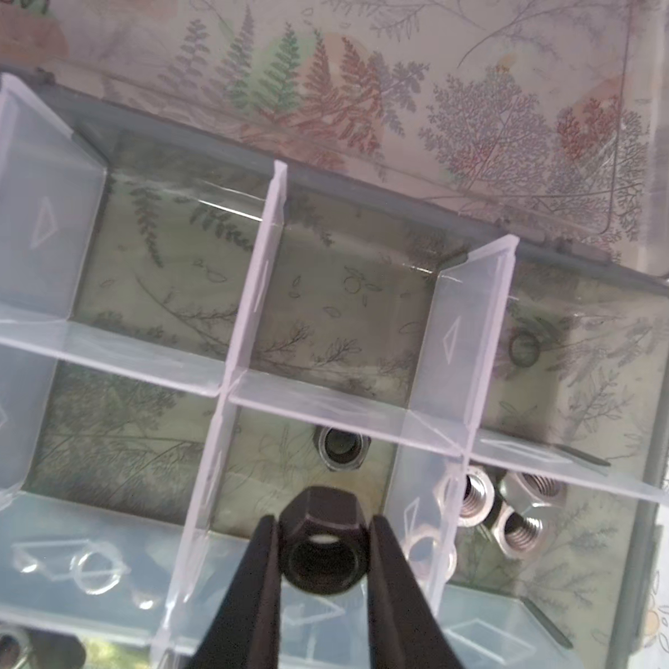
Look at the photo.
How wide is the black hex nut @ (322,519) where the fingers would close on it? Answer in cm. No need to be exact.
2 cm
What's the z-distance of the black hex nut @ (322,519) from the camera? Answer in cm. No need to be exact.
9 cm
